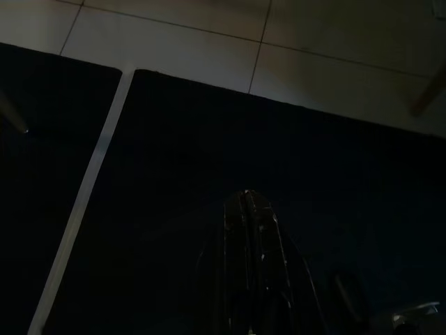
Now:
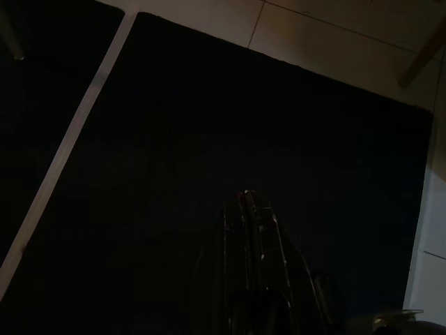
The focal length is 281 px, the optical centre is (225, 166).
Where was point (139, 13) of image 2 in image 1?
[136, 71]
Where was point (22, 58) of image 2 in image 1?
[26, 131]
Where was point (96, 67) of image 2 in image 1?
[98, 131]
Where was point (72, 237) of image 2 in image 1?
[88, 313]
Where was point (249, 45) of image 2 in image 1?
[249, 91]
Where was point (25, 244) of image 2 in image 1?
[41, 325]
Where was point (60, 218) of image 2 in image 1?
[75, 293]
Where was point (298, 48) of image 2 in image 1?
[300, 87]
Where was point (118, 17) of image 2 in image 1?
[116, 78]
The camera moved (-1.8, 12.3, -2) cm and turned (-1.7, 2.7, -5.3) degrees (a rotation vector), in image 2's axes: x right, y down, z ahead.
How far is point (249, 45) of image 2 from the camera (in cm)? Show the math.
Same point in image 1: (249, 91)
Lens distortion: small
With the camera's turn undone = (249, 91) rotated by (1.7, -2.7, 5.3) degrees = (243, 84)
Disparity in y = 84 − 45 = 39 px
Pixels from centre = 84 − 166 = -82 px
Depth = (focal length × move down − pixels from centre × move ahead) / disparity = (281 × 12.3 − (-82) × (-2)) / 39 = (3456.3 − 164) / 39 = 3292.3 / 39 = 84.4 cm
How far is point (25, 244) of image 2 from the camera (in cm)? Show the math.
Same point in image 1: (41, 325)
Lens distortion: small
With the camera's turn undone = (41, 325) rotated by (1.7, -2.7, 5.3) degrees = (11, 301)
Disparity in y = 301 − 244 = 57 px
Pixels from centre = 301 − 166 = 135 px
Depth = (focal length × move down − pixels from centre × move ahead) / disparity = (281 × 12.3 − 135 × (-2)) / 57 = (3456.3 − (-270)) / 57 = 3726.3 / 57 = 65.4 cm
